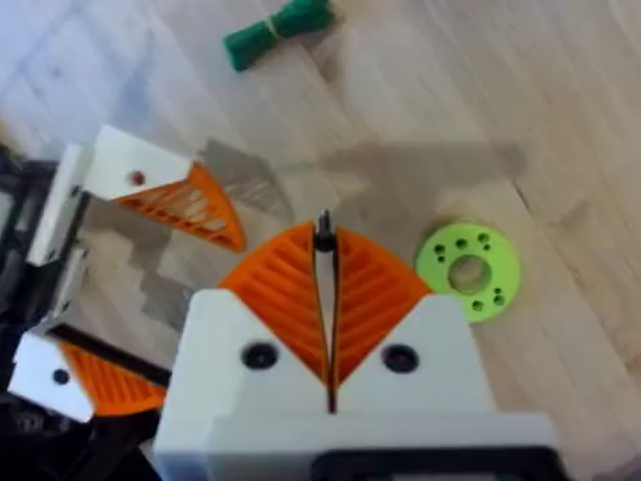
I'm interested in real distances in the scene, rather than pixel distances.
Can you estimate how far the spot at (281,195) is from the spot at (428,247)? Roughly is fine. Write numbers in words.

fourteen centimetres

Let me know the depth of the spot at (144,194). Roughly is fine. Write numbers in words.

twenty-eight centimetres

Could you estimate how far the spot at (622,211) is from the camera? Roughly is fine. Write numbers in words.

forty-three centimetres

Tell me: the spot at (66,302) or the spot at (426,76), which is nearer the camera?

the spot at (66,302)

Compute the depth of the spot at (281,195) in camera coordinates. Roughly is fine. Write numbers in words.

forty-five centimetres

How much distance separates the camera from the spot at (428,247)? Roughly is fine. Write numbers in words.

forty-three centimetres

